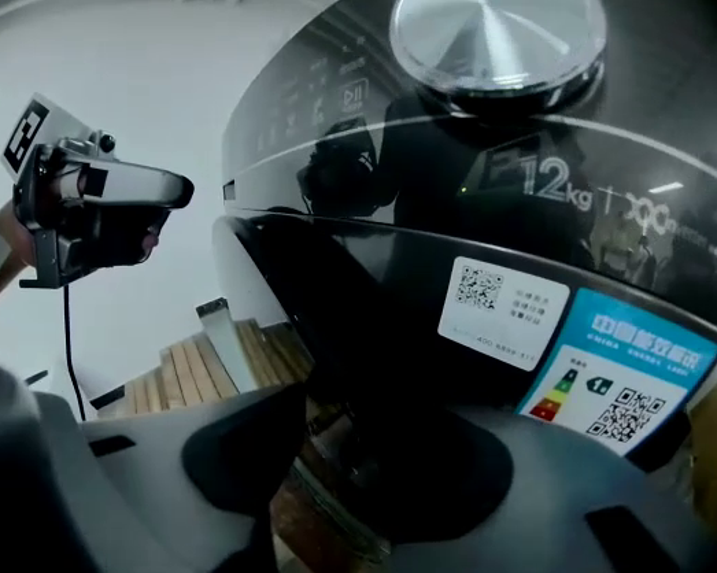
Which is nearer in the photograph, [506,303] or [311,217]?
[506,303]

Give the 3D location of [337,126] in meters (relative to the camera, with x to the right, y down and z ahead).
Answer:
(-0.009, -0.076, 0.083)

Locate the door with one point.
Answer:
(374, 329)

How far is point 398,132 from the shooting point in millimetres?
66

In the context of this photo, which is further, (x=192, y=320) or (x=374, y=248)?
(x=192, y=320)

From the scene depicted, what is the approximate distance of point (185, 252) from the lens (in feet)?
3.405

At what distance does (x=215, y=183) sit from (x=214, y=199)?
0.105 meters

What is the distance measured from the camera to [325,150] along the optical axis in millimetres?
94

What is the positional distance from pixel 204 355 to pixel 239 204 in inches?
47.23

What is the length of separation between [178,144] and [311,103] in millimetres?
1430

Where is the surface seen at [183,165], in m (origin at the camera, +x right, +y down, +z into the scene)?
(-1.017, -0.711, 0.872)

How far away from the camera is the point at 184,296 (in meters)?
1.091

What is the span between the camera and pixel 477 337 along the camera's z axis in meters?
0.070

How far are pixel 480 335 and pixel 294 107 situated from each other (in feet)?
0.510

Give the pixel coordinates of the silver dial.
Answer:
[499, 14]

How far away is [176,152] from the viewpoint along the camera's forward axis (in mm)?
817

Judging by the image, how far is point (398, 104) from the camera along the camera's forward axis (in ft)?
0.201

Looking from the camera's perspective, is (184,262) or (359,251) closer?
(359,251)

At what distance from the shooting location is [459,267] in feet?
0.224
